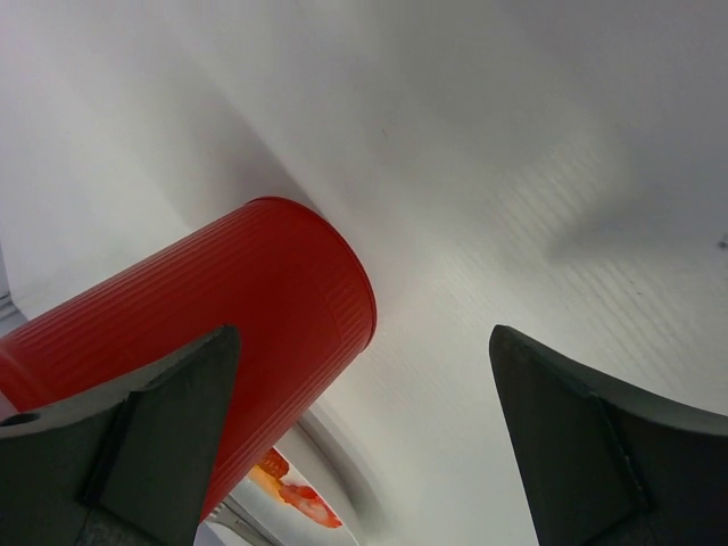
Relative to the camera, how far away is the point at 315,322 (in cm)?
19.1

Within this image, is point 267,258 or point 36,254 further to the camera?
point 36,254

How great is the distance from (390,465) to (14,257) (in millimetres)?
609

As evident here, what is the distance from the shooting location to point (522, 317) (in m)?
0.179

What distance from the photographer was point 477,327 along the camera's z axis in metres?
0.195

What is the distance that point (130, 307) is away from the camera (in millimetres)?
155

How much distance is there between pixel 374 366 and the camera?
254 mm

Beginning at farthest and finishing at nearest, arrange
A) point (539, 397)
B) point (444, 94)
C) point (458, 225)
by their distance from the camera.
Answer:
point (458, 225)
point (444, 94)
point (539, 397)

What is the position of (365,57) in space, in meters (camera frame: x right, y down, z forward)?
(-0.001, -0.080, 0.160)

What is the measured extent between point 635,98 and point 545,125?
25 mm

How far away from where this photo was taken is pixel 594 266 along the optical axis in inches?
5.96

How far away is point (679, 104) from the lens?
116mm

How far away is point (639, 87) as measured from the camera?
11.9 cm

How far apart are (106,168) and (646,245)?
33.7 centimetres

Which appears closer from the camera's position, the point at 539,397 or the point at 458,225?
the point at 539,397

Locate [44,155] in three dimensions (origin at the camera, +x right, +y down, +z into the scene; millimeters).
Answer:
(-271, -103, 368)

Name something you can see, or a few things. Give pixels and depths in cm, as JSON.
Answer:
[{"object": "lunch box", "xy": [273, 290], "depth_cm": 18.1}]

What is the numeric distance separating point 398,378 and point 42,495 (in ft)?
0.647
